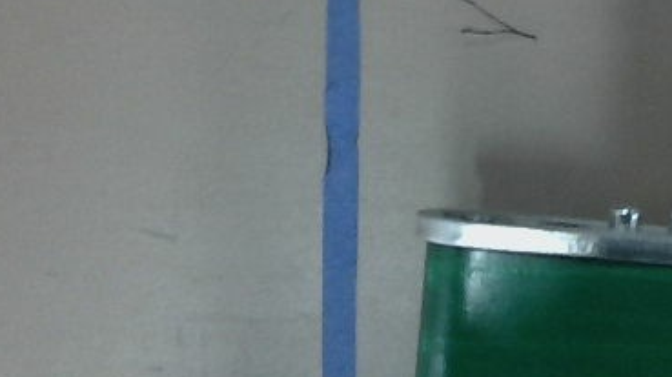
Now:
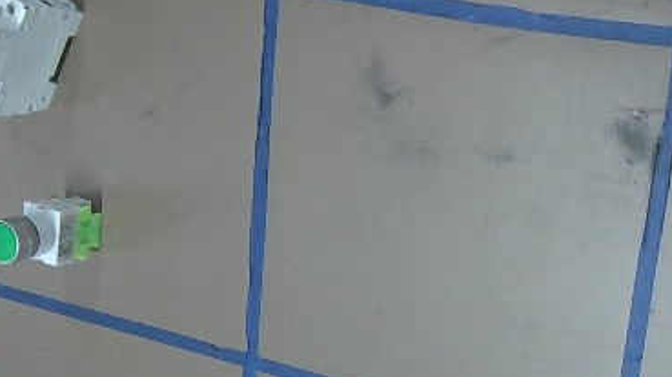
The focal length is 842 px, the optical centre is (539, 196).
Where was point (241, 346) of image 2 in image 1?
out of view
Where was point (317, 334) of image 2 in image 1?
out of view
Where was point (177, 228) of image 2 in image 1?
out of view
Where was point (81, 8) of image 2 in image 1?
out of view
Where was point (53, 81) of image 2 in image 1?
out of view
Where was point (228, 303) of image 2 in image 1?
out of view
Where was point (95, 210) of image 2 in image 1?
out of view
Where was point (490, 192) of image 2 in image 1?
out of view
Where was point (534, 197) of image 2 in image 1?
out of view
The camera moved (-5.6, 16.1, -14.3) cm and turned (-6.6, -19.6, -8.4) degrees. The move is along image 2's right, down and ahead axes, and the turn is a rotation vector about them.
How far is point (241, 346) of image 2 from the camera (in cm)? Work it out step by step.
In image 1: out of view, so can't triangulate
Depth ≈ 54.3 cm
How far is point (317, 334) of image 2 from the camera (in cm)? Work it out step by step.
In image 1: out of view, so can't triangulate
Depth ≈ 52.2 cm
